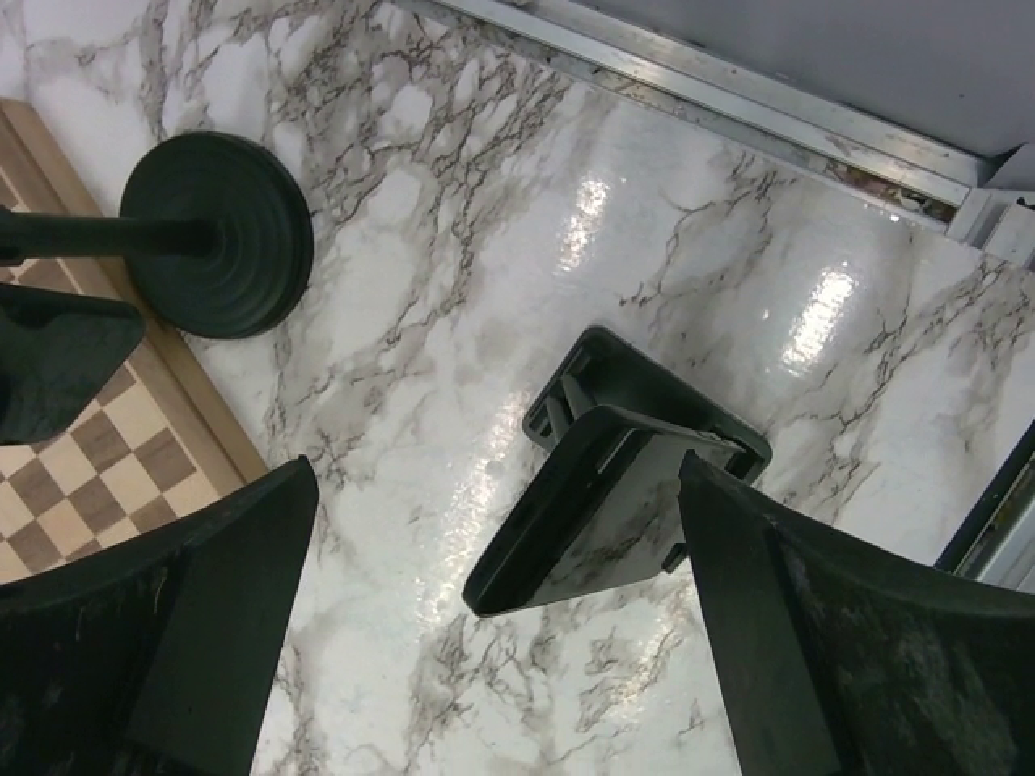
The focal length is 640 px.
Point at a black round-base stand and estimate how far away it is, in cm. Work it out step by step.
Location: (214, 230)
Edge pixels: (137, 289), (198, 133)
Size in the image = sqrt((198 - 137)^2 + (289 - 133)^2) = 168 px
Real size: about 9.3 cm
Depth = focal length * real size / size in the image = 640 * 9.3 / 168 = 35.4 cm
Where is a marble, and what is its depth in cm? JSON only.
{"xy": [505, 206], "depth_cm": 32.2}
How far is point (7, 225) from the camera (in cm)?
22.5
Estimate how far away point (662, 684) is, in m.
0.364
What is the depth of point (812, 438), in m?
0.319
